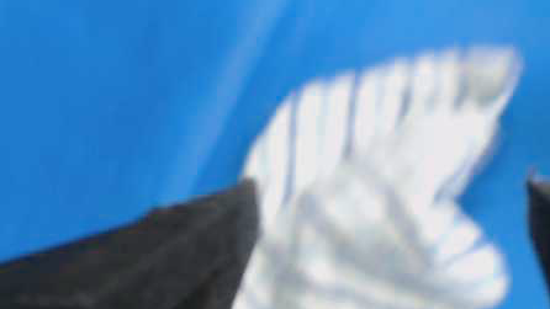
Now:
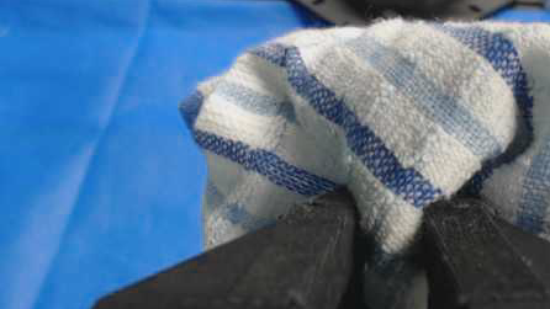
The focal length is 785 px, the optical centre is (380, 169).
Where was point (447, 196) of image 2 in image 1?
moved
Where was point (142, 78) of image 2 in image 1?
out of view
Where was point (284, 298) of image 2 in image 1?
on the gripper
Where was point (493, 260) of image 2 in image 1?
on the gripper
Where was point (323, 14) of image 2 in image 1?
out of view
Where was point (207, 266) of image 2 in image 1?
on the gripper
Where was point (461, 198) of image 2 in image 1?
moved
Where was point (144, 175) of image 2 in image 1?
out of view
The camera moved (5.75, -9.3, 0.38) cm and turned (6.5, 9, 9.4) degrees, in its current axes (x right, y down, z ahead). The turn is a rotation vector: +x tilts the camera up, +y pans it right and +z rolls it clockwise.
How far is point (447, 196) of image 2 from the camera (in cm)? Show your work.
Same point in image 1: it moved, so can't triangulate
Depth by eye ≈ 13.5 cm
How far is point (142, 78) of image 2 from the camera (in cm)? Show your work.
Same point in image 1: out of view, so can't triangulate
Depth by eye ≈ 58.9 cm
